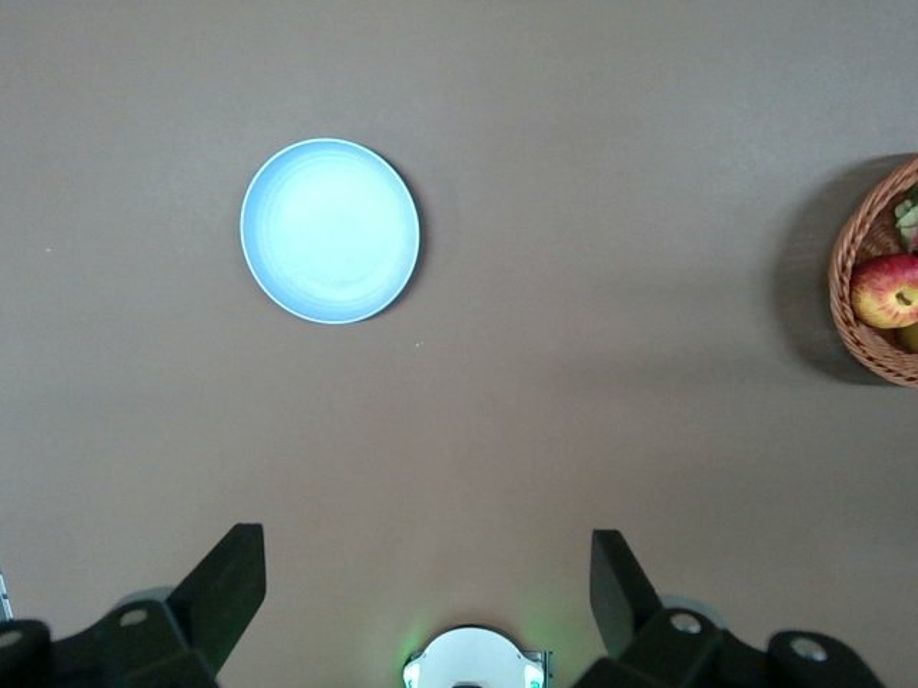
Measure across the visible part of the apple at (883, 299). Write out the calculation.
Actual size ≈ 7.2 cm
Opposite edges: (883, 255), (883, 328)
Size in pixels = 328 − 255 = 73 px
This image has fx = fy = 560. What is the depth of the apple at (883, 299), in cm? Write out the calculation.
Depth = focal length × actual size ÷ size in pixels = 560 × 7.2 ÷ 73 = 55.2 cm
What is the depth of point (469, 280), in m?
0.633
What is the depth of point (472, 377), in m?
0.660
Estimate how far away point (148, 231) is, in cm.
64.5
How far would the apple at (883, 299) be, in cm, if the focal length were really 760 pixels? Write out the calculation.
Depth = focal length × actual size ÷ size in pixels = 760 × 7.2 ÷ 73 = 75.0 cm
